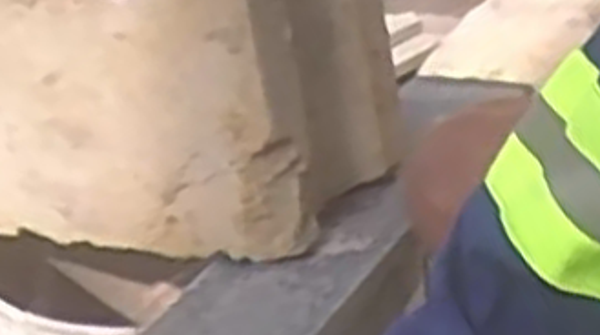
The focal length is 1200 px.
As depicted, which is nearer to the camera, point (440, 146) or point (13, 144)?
point (440, 146)

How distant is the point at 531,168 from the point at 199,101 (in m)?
0.332

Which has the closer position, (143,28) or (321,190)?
(143,28)

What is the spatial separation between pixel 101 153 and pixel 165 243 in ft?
0.215

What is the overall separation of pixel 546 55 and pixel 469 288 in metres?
1.165

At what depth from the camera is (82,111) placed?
2.353ft

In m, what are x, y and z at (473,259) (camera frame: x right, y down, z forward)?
(0.049, 0.026, 0.339)

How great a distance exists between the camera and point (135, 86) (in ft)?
2.246

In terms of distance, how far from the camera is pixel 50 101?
72.6 cm

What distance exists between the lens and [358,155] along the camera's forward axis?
74.6 centimetres

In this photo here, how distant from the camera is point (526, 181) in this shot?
1.156 ft

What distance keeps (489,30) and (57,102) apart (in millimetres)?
955

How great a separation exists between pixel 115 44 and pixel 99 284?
0.324 m

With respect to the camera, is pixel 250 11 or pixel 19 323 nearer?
pixel 250 11

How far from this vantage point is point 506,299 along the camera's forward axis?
0.330 metres

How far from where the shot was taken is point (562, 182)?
1.091ft

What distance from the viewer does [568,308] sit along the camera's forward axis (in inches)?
12.78

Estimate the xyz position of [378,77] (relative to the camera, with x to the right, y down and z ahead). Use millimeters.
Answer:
(49, -56, 748)

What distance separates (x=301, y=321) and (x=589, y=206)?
1.131ft

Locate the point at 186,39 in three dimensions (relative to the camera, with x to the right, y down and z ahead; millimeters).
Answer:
(-61, -69, 648)

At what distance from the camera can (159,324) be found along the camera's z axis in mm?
653
